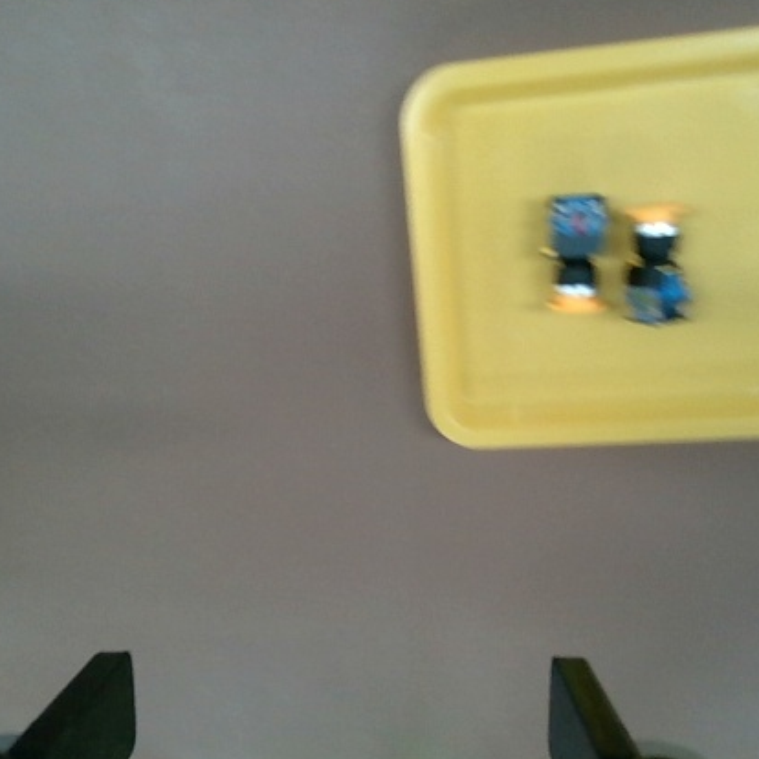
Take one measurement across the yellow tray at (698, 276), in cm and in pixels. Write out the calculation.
Real span ≈ 26.7 cm
Opposite edges: (680, 38), (711, 438)
Span in the image = √((711 − 680)² + (438 − 38)²) = 401 px
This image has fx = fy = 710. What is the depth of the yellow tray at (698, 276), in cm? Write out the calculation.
Distance from the camera = focal length × real span / span in the image = 710 × 26.7 / 401 = 47.3 cm
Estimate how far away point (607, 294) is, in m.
0.510
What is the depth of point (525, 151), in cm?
48.3
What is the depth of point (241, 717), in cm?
69.8
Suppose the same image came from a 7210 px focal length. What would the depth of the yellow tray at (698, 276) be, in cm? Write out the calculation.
Distance from the camera = focal length × real span / span in the image = 7210 × 26.7 / 401 = 480.1 cm
